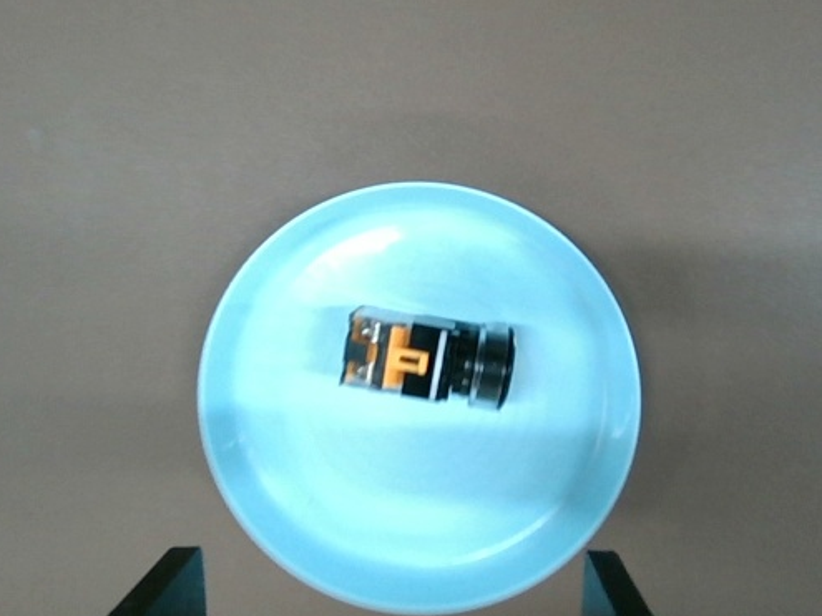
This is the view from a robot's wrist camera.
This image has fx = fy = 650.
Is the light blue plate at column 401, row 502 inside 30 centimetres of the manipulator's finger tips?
Yes
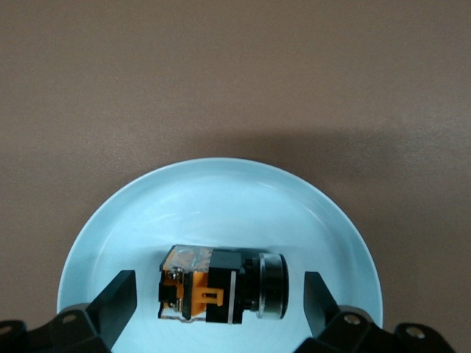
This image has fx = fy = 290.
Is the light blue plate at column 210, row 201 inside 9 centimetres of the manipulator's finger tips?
Yes
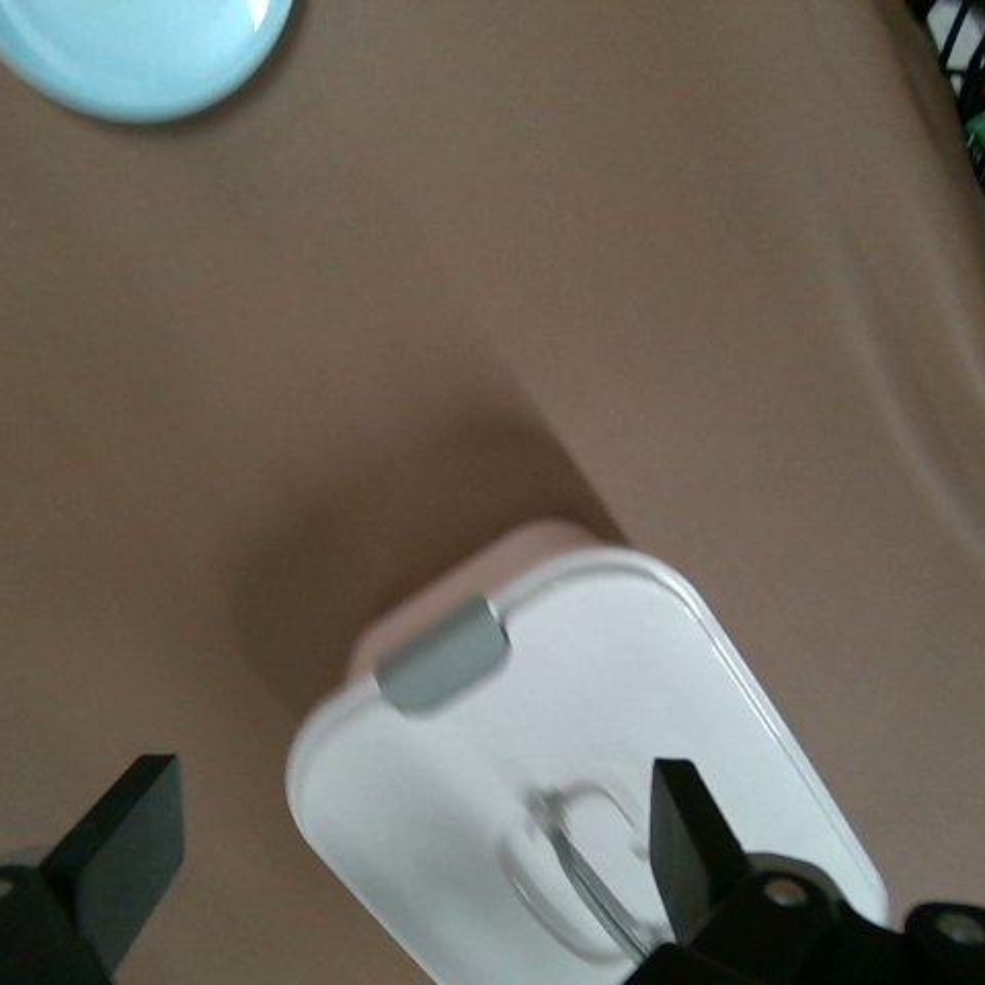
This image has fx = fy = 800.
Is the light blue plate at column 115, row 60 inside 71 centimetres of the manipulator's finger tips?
Yes
